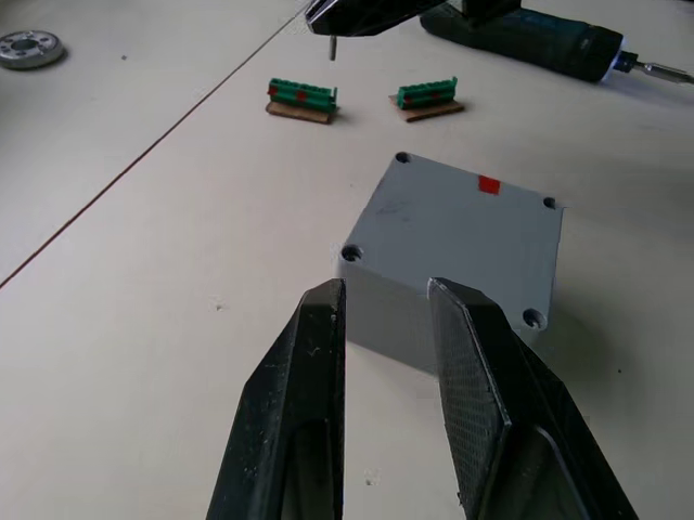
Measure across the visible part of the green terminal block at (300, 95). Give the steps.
Real size ≈ 4.8 cm
Endpoints: (268, 90), (335, 101)
Apparent size = √((335 - 268)² + (101 - 90)²) = 68 px
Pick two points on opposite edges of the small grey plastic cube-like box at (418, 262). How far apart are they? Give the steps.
Real size ≈ 7.6 cm
Endpoints: (348, 241), (549, 302)
Apparent size = √((549 - 348)² + (302 - 241)²) = 210 px
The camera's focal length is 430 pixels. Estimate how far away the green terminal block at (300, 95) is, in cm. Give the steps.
Distance = focal length · real size / apparent size = 430 · 4.8 / 68 = 30.4 cm
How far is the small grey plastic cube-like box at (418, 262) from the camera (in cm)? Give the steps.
Distance = focal length · real size / apparent size = 430 · 7.6 / 210 = 15.6 cm
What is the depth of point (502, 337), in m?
0.071
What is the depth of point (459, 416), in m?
0.077
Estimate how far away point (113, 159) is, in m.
0.266
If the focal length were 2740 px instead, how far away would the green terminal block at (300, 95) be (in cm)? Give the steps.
Distance = focal length · real size / apparent size = 2740 · 4.8 / 68 = 193.4 cm
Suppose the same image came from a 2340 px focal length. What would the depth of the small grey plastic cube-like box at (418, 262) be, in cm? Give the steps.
Distance = focal length · real size / apparent size = 2340 · 7.6 / 210 = 84.7 cm
